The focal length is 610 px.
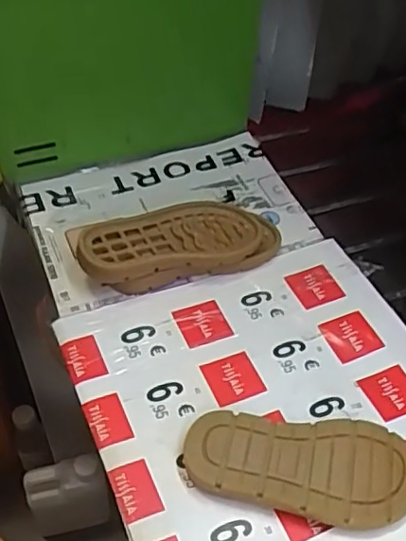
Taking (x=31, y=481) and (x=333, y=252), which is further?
(x=31, y=481)

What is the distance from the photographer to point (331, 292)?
0.518 metres

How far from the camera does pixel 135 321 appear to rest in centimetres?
48.5

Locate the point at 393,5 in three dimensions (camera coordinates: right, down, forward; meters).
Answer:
(0.197, -0.274, 0.665)

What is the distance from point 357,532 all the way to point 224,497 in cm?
8.5

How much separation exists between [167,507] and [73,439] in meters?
0.664

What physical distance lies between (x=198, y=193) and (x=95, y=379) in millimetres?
239

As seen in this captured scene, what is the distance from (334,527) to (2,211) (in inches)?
16.91

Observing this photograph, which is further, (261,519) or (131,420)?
(131,420)

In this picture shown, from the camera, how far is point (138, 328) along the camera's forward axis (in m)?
0.481

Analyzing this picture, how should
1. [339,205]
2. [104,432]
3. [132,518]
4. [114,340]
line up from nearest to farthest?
[132,518], [104,432], [114,340], [339,205]

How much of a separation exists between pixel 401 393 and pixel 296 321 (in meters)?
0.098

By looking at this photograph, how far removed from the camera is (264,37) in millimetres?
604

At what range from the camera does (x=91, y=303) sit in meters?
0.500

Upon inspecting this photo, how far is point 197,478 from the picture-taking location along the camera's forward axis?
388 mm

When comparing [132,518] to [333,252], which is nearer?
[132,518]

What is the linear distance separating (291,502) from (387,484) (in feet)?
0.215

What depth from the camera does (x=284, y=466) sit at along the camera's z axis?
1.267 feet

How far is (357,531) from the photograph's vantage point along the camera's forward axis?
1.226 feet

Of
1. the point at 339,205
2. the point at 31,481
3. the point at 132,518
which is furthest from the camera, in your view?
the point at 31,481

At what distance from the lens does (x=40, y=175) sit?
618mm

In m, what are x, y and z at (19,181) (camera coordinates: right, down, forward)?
(-0.185, -0.090, 0.622)

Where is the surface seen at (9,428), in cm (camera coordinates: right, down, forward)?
(-35.6, 29.2, 109.9)
